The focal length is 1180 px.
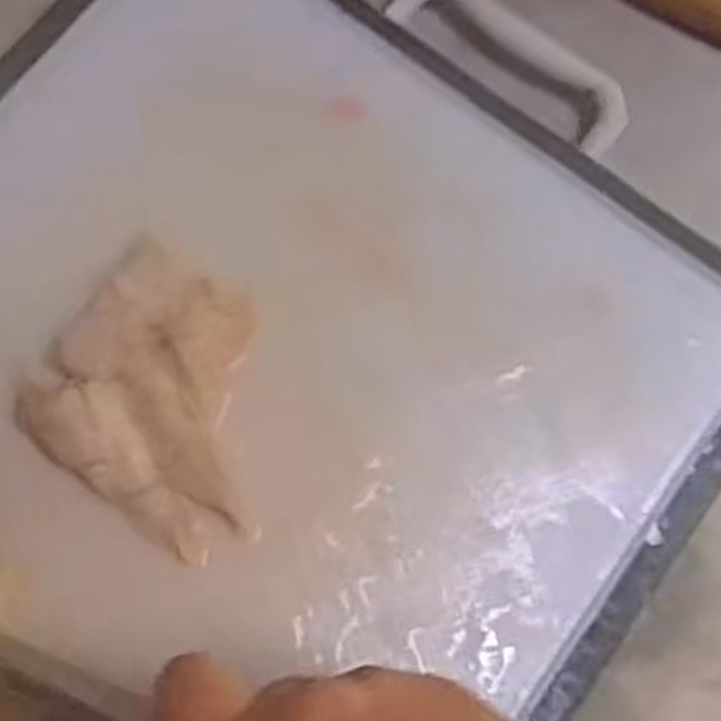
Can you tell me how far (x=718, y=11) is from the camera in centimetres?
47.8

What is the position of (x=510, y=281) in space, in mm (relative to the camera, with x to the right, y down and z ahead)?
(55, -30, 448)

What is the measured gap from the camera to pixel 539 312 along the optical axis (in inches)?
17.61

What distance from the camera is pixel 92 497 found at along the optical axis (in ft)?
1.30

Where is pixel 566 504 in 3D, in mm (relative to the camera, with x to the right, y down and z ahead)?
(70, 49, 431)

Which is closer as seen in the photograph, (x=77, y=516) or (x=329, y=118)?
(x=77, y=516)

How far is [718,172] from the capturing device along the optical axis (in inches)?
19.08

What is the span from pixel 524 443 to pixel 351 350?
0.228 ft

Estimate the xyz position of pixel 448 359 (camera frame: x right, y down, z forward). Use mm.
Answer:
(31, -1, 441)

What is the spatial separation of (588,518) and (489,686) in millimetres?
67

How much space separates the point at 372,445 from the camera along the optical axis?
1.405 feet

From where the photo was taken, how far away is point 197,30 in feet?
1.42

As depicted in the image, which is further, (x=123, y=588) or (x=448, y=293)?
(x=448, y=293)

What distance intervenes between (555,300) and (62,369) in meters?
0.18

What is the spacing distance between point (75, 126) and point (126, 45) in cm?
3.7

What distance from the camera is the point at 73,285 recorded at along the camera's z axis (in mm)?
416

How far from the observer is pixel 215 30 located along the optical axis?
0.43 metres

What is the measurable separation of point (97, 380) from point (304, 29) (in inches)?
6.14

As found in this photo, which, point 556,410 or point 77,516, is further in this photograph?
point 556,410

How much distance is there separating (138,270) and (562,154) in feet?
0.55

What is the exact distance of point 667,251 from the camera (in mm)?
448
